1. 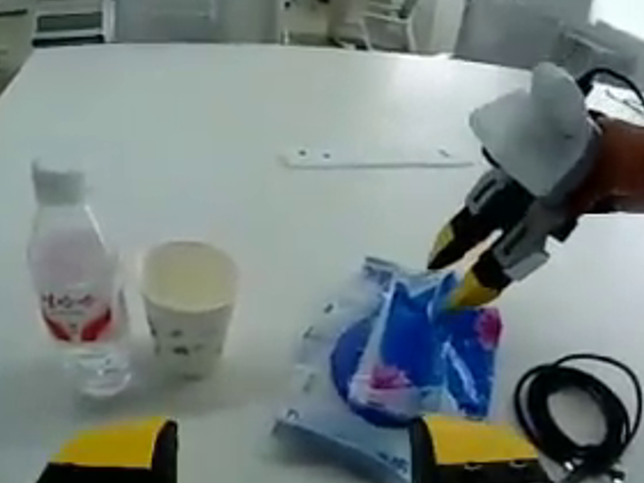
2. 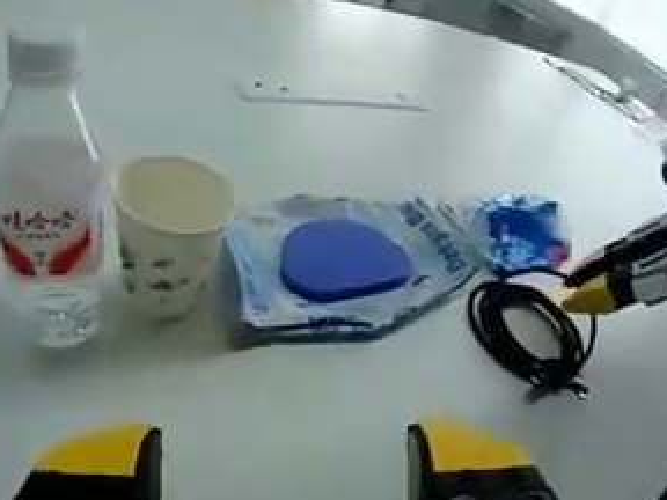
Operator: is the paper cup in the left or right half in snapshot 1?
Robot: left
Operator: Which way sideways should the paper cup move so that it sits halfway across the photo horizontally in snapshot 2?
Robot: right
